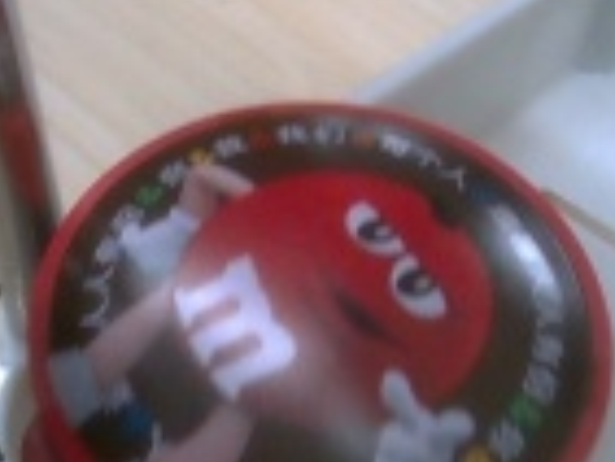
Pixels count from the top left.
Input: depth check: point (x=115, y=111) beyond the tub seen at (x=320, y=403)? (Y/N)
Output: Y
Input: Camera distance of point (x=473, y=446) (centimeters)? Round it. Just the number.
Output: 10
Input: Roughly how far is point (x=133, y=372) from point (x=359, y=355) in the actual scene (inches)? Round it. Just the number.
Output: 1
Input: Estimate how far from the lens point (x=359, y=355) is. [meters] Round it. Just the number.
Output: 0.10
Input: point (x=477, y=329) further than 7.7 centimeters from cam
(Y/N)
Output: Y
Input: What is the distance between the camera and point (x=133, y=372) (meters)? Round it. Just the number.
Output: 0.10
